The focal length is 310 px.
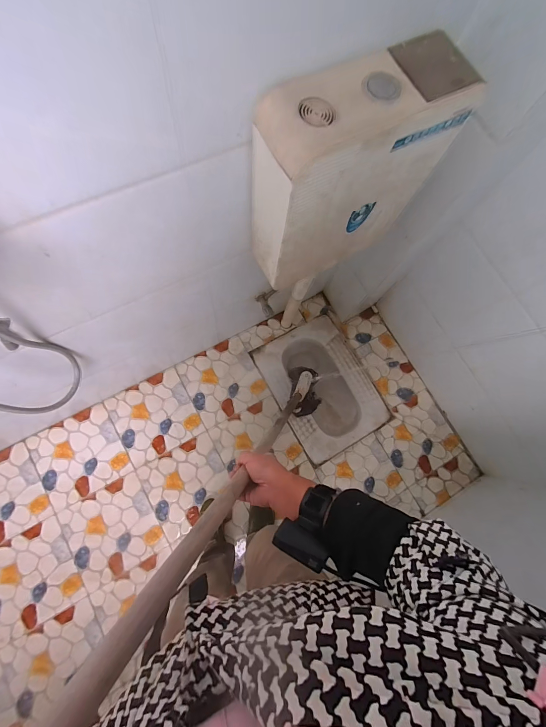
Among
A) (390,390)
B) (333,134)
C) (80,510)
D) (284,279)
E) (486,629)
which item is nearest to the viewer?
(486,629)

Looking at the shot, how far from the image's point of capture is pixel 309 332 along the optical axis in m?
1.444

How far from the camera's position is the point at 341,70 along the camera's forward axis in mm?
462

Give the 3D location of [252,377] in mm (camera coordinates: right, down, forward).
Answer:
(-85, 60, 1335)

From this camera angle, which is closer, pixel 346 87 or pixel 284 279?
pixel 346 87

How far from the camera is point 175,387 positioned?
1.281 m

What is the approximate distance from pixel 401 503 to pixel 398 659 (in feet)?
4.115

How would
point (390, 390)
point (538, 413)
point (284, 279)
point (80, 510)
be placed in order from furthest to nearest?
point (390, 390) → point (80, 510) → point (538, 413) → point (284, 279)

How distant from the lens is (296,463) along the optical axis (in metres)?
1.273

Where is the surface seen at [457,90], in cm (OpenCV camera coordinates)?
(27.0, -40.0, 46.0)

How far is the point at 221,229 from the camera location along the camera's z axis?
66.8cm

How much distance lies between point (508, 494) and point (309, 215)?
1118 millimetres

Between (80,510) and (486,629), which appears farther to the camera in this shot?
(80,510)

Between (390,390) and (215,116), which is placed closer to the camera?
(215,116)

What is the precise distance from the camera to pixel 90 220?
503 millimetres

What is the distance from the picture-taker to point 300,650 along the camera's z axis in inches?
7.82

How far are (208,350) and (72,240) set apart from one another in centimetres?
83.5

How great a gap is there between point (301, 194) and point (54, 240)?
1.297 ft

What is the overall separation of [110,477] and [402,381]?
1.249 m

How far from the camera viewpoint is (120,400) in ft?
4.089

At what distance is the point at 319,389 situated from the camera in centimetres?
144.5

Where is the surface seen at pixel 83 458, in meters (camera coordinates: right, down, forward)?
(-0.709, 0.355, 1.176)

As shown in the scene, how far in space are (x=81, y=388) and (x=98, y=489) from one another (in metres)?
0.376
